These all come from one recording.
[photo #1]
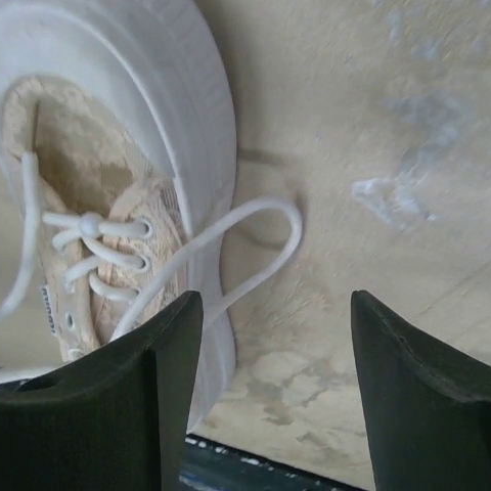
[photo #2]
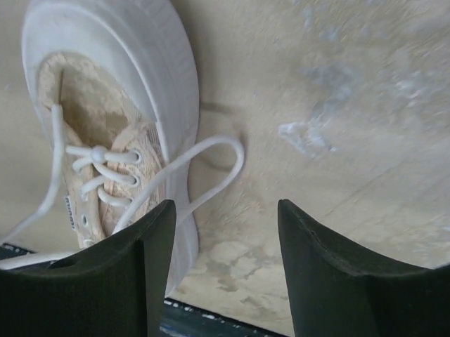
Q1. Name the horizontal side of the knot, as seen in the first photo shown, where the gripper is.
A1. right

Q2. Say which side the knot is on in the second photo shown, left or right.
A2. left

